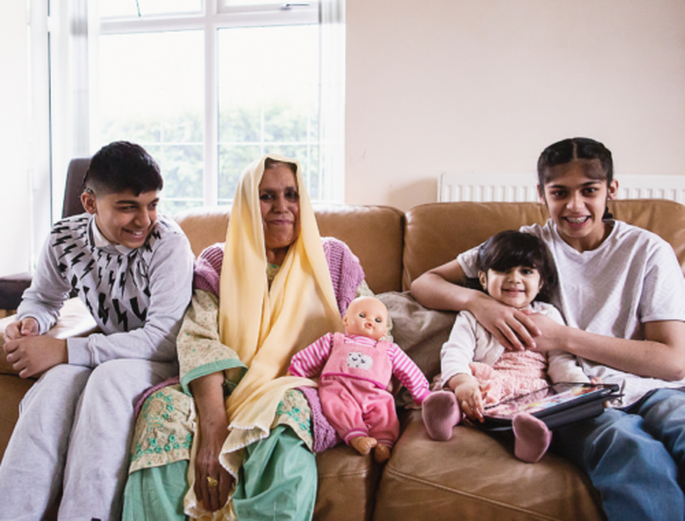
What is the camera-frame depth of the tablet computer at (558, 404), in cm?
109.9
